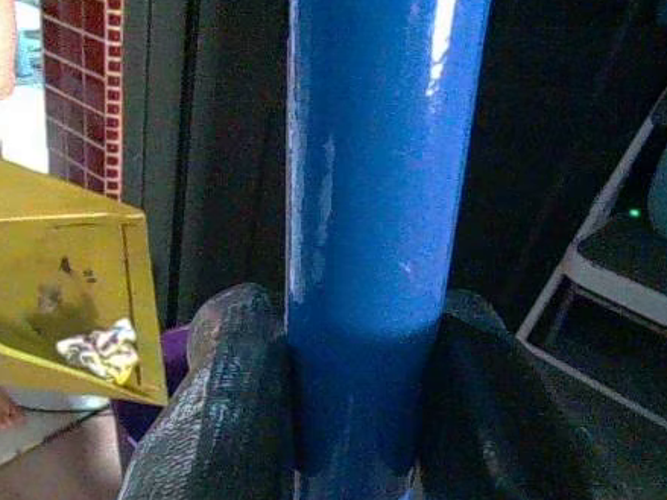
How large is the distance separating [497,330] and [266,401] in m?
0.031

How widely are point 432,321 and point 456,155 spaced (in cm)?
2.1

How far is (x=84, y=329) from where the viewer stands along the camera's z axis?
68.2cm

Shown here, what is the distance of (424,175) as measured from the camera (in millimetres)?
69

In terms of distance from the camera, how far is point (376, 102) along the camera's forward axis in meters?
0.065

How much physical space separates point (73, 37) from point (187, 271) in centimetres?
36.9

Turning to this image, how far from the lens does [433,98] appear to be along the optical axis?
66 millimetres

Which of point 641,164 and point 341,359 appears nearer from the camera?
point 341,359

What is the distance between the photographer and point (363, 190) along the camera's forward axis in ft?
0.222

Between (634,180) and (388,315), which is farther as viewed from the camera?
(634,180)

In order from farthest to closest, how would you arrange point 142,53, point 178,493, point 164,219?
point 164,219, point 142,53, point 178,493

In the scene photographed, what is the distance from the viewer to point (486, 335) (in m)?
0.078

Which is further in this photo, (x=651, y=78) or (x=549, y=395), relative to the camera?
(x=651, y=78)

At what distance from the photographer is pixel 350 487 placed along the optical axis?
84 millimetres

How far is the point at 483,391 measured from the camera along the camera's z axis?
68mm

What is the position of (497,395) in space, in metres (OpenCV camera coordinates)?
(0.018, 0.016, 0.067)

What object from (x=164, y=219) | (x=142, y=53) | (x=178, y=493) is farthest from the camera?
(x=164, y=219)

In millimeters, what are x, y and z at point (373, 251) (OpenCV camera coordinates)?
(4, 0, 70)

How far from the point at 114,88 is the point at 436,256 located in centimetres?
78.0

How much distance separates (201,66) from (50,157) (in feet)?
0.902

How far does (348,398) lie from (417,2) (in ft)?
0.151

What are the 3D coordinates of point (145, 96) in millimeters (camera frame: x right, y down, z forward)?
(-247, -199, 802)

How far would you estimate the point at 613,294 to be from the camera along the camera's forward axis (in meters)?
0.901
